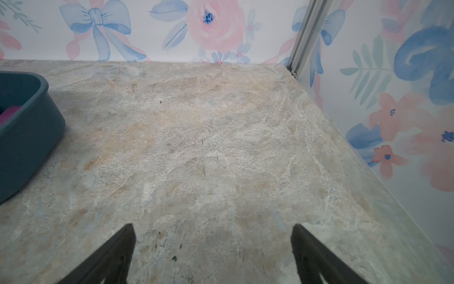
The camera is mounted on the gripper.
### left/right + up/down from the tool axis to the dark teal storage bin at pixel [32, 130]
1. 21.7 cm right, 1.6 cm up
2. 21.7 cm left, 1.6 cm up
2.

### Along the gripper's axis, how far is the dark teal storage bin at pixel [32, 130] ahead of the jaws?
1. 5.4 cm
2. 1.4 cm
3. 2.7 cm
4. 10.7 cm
4.

